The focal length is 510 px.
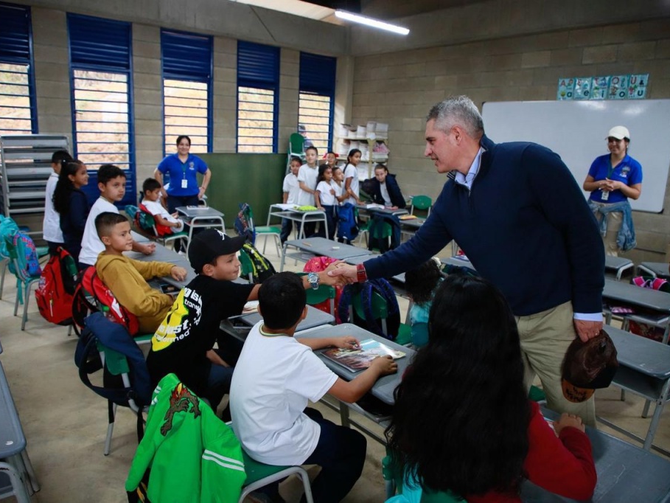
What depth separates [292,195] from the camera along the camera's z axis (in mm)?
7055

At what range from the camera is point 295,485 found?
2.27 m

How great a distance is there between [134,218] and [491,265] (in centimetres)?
455

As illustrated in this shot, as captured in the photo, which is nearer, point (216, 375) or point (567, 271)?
point (567, 271)

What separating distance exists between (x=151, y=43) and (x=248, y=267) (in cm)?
539

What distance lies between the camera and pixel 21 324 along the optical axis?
13.5ft

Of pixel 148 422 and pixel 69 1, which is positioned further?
pixel 69 1

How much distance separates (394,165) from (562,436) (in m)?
7.94

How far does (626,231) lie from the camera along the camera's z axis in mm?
4670

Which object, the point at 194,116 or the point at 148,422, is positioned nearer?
the point at 148,422

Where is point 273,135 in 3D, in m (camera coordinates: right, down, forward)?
(-1.10, -2.06, 8.96)

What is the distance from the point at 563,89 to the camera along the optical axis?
6.60 metres

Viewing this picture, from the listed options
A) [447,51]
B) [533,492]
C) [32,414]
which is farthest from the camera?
[447,51]

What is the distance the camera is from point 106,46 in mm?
7072

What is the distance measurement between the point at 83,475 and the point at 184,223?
3.57 metres

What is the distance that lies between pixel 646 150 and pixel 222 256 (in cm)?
566

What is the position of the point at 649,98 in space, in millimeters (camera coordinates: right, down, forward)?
(3632, -1766, 5868)

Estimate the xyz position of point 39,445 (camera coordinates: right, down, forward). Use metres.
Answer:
(-1.47, 0.96, 2.51)

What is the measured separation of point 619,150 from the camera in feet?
14.8

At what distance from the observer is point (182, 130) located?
26.3ft

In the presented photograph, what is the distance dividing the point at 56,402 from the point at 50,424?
26 centimetres

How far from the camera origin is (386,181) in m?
7.06

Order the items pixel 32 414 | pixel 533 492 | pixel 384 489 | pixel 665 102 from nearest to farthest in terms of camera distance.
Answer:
pixel 533 492
pixel 384 489
pixel 32 414
pixel 665 102
